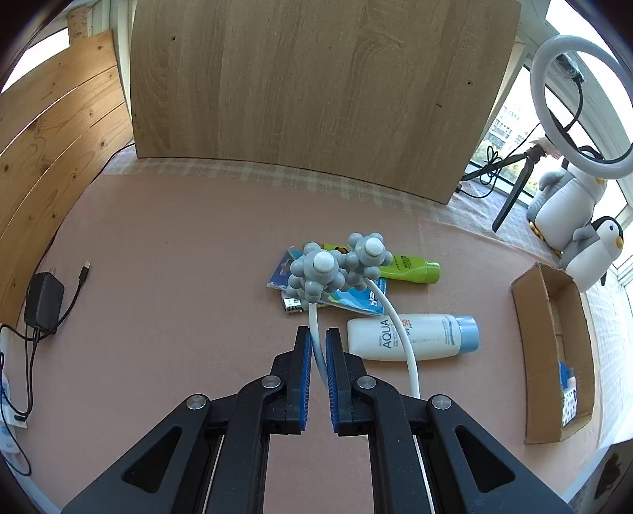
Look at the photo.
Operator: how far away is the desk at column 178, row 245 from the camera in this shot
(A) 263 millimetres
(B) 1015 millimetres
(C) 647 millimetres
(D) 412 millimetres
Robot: (A) 263 millimetres
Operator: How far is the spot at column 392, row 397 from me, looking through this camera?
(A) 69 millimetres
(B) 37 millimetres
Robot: (A) 69 millimetres
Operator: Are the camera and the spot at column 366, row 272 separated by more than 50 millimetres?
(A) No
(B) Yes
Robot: (B) Yes
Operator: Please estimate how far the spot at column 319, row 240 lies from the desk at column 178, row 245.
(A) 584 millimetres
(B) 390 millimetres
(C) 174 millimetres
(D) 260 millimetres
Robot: (C) 174 millimetres
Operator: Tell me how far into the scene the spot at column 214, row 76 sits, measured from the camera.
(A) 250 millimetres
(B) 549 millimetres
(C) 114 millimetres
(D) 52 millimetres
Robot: (A) 250 millimetres
